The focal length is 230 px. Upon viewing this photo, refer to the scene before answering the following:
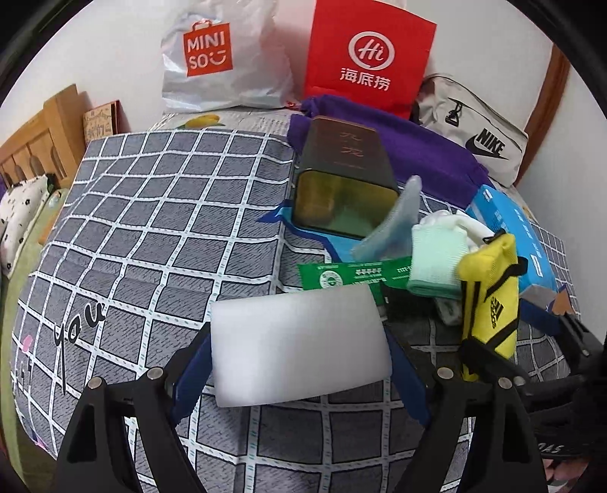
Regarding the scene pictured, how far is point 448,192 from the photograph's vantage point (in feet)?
0.84

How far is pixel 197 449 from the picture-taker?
93mm

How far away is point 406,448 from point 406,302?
10.7 centimetres

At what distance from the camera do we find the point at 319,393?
88mm

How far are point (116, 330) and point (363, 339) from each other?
0.16 metres

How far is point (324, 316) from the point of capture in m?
0.10

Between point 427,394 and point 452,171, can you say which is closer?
point 427,394

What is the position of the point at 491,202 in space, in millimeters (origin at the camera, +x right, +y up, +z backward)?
(236, 75, -208)

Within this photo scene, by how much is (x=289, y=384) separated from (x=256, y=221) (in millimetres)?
142

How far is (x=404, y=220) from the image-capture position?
0.537ft

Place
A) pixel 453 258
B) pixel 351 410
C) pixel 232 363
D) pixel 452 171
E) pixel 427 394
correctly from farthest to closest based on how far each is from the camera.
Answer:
pixel 452 171, pixel 453 258, pixel 351 410, pixel 232 363, pixel 427 394

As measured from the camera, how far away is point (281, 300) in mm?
106

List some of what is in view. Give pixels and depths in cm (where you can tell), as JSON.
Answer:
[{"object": "dark tin box", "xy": [342, 178], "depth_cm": 15.5}, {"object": "white foam block", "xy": [300, 347], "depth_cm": 9.6}, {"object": "wooden headboard", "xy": [38, 140]}, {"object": "Miniso bag", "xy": [224, 61]}, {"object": "translucent lid", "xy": [398, 216], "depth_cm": 15.4}, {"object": "green packet", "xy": [342, 275], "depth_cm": 16.5}]

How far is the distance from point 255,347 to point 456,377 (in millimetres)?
82

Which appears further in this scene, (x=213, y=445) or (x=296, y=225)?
(x=296, y=225)

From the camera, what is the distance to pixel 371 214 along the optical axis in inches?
7.01

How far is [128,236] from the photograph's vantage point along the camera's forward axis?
17.0cm

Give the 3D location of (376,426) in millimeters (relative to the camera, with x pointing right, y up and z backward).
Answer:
(48, -103, -115)
